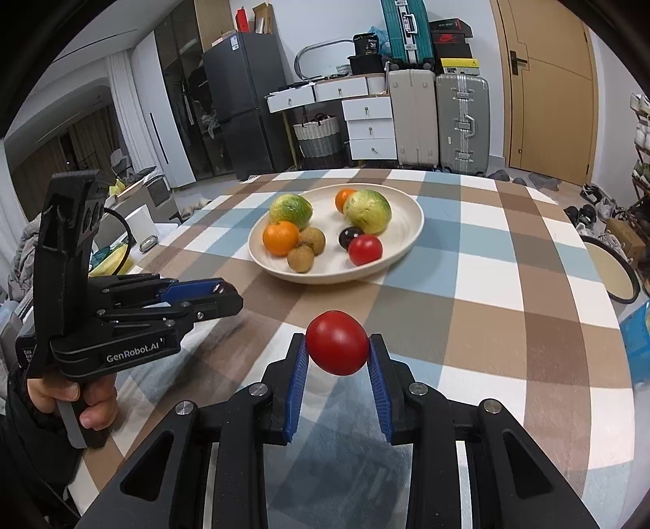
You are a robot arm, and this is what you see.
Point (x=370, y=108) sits 1.35 m from the camera.
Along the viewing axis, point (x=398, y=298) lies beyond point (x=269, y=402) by 0.13 m.
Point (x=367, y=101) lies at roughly 1.32 m from the camera.
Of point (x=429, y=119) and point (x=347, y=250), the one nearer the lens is point (x=347, y=250).
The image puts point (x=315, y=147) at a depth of 1.71 m.
